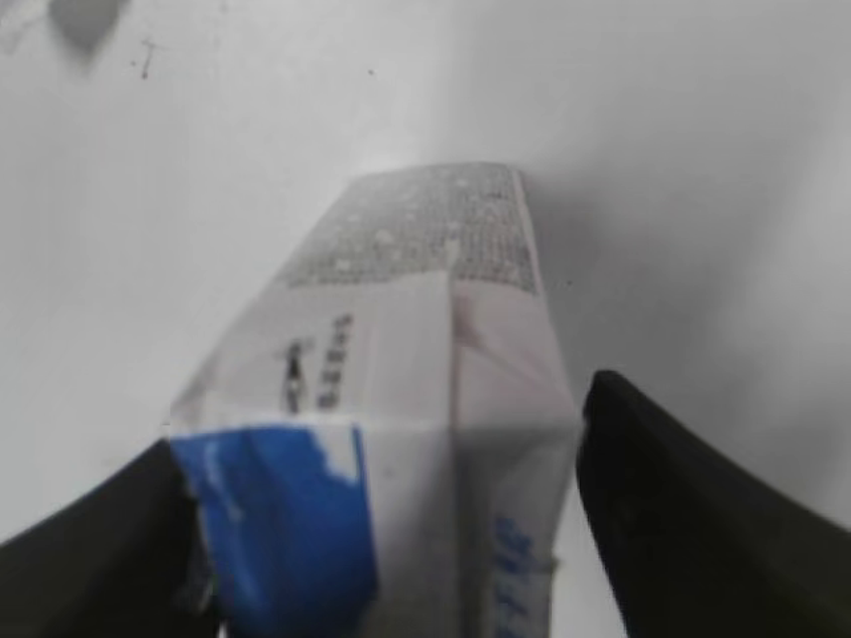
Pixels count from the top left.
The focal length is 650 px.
Say how far the tool tip is from the milk at (x=439, y=399). Roughly is fine.
7cm
